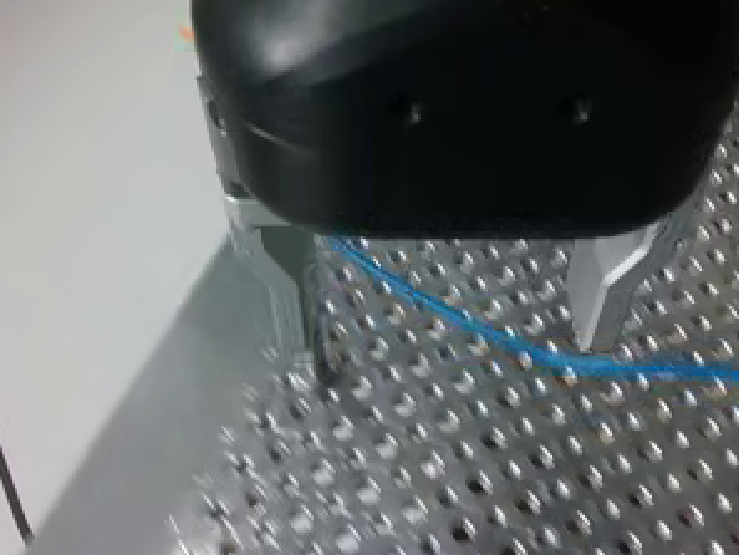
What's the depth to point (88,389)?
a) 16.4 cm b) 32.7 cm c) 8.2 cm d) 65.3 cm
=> b)
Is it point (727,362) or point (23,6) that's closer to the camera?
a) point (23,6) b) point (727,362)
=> b)
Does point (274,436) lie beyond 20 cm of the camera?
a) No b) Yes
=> b)
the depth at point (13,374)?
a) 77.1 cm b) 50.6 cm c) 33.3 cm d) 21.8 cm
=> c)
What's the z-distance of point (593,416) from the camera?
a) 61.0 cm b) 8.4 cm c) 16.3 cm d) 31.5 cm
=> d)
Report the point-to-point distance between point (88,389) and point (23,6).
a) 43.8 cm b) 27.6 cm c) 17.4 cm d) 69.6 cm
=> b)
